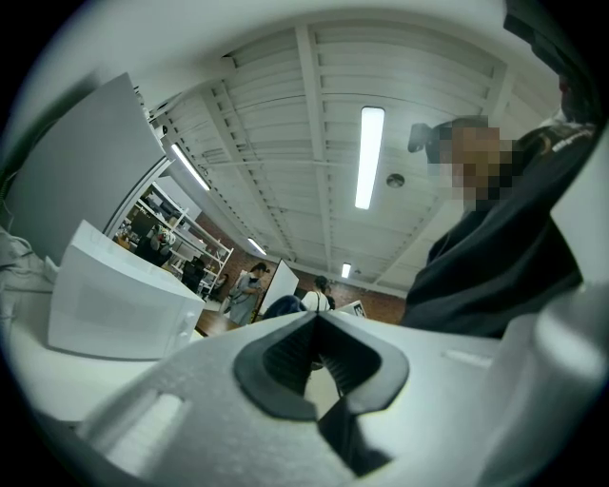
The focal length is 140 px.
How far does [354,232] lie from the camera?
9.972 feet

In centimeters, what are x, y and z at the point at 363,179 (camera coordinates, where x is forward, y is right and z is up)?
(142.6, 58.2, 67.3)

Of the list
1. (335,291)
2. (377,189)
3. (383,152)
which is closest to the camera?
(383,152)

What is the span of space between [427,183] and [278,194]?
2.548 m

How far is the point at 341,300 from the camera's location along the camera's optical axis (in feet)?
15.682

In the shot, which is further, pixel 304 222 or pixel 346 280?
pixel 346 280

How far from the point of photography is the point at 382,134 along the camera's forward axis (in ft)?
3.186

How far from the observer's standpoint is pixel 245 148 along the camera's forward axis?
1985 millimetres

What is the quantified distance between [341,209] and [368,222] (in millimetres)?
582

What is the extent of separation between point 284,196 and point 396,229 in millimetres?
2287

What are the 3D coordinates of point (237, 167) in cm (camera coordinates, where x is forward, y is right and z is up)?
(217.0, -125.2, 127.6)

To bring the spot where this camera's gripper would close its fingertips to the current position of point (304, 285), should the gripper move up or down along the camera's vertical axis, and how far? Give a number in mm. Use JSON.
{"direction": "down", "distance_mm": 1533}

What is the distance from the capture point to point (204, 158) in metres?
2.370

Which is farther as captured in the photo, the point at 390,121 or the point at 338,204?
the point at 338,204

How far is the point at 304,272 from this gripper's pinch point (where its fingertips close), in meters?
5.262

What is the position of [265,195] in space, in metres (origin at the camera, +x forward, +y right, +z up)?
(2.955, -0.972, 1.001)

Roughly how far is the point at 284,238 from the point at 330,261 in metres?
1.654

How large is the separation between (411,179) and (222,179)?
11.751 feet

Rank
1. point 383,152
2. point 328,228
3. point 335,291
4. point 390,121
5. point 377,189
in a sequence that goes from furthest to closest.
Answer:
point 335,291 > point 328,228 > point 377,189 > point 383,152 > point 390,121

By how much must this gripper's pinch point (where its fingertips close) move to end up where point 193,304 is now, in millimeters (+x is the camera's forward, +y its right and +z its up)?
(278, -404, -163)

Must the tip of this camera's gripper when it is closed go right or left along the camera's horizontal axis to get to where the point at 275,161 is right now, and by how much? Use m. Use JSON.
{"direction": "left", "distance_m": 0.493}

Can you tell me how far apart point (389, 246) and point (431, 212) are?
4.409 feet

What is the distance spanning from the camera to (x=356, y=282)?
497.7 cm

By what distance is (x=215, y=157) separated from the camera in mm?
2279

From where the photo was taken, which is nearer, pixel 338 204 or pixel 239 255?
pixel 338 204

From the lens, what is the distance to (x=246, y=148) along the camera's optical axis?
6.494 feet

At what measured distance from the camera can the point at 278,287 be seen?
2.216 meters
